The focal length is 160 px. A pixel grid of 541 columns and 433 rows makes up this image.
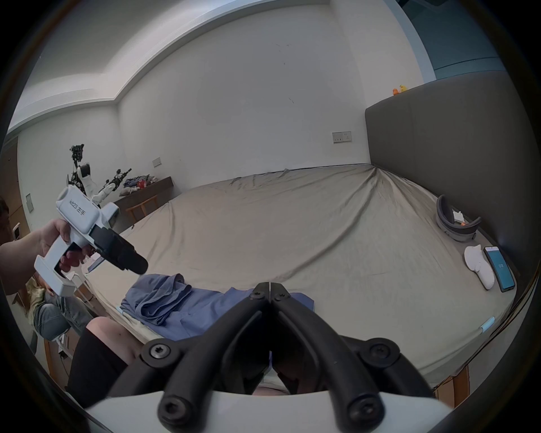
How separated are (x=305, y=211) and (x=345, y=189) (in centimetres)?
27.6

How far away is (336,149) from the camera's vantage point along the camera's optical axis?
1263 mm

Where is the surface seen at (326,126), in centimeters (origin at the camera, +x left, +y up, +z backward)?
(-48.9, 77.7, -119.1)

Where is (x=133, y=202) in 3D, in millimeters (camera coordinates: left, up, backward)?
(1474, 154, -1302)

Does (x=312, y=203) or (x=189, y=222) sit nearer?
(x=312, y=203)

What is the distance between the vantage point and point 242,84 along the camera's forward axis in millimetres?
1137

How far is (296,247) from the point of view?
1.360ft

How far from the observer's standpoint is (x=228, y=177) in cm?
159.9

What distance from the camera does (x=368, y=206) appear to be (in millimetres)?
517

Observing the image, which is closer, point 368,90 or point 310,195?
point 310,195

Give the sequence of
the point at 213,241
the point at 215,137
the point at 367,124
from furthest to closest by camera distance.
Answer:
1. the point at 215,137
2. the point at 367,124
3. the point at 213,241

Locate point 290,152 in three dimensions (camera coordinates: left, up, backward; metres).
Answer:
(-0.182, 0.585, -1.364)

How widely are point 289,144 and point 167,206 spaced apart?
1226 mm

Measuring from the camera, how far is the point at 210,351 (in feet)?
0.139

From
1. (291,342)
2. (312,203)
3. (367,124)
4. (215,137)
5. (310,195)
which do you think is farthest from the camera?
(215,137)

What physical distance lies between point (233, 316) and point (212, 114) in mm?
1739

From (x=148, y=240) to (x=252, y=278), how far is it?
657 millimetres

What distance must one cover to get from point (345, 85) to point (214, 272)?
161.1 centimetres

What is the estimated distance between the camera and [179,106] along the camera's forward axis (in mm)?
1317

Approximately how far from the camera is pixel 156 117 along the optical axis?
4.595 feet

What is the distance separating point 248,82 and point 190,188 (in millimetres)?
1334

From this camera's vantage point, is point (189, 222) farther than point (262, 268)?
Yes

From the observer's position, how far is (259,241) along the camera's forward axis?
0.477 meters
